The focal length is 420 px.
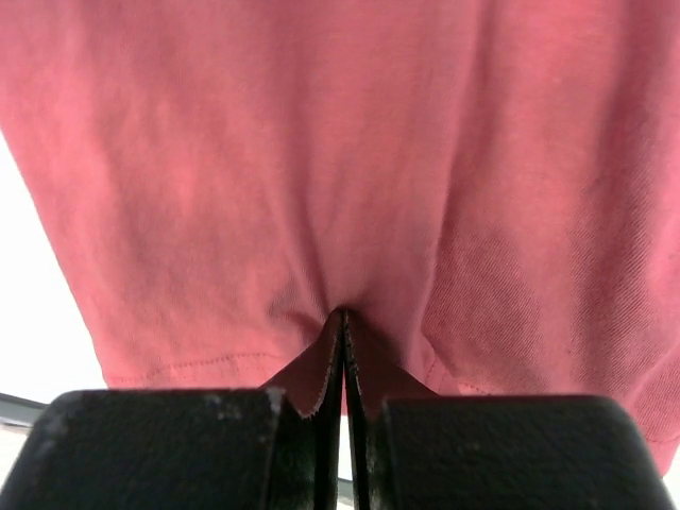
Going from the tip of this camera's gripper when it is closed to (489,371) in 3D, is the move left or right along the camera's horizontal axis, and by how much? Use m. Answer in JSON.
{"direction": "right", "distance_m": 0.048}

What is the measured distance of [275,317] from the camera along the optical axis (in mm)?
144

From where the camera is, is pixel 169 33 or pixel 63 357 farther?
pixel 63 357

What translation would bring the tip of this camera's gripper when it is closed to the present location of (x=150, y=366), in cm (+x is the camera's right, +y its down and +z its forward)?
(-7.7, 2.3, 1.5)

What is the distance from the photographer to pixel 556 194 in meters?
0.113

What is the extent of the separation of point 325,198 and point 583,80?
0.073m

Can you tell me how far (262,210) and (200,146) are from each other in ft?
0.086

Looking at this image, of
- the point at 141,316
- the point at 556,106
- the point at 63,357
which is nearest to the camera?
the point at 556,106

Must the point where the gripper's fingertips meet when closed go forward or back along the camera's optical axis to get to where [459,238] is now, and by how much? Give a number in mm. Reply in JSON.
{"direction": "back", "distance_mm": 28}

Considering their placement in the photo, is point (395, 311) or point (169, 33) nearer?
point (169, 33)

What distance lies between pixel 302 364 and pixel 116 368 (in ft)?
0.373

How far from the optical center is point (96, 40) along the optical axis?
4.51 inches

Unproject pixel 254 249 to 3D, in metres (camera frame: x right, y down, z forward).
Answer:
(-0.030, -0.004, 0.134)

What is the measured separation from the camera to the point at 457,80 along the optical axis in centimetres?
10.6

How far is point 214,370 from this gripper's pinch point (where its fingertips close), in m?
0.057

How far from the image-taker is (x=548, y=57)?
0.100m

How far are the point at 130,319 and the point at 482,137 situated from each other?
136 mm

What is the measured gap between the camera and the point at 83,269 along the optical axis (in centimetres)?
14.9

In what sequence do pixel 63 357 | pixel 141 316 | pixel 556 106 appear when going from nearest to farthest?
pixel 556 106, pixel 141 316, pixel 63 357

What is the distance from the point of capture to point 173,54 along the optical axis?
11.4 cm

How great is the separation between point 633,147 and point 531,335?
0.058 metres

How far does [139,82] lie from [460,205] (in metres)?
0.098

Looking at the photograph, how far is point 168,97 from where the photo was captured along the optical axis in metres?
0.119

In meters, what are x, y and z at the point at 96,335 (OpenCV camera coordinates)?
(-0.099, 0.029, 0.163)

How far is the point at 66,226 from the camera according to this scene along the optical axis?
5.55 inches

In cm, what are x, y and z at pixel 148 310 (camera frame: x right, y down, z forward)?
(-7.3, 1.8, 15.1)

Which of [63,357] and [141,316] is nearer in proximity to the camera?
[141,316]
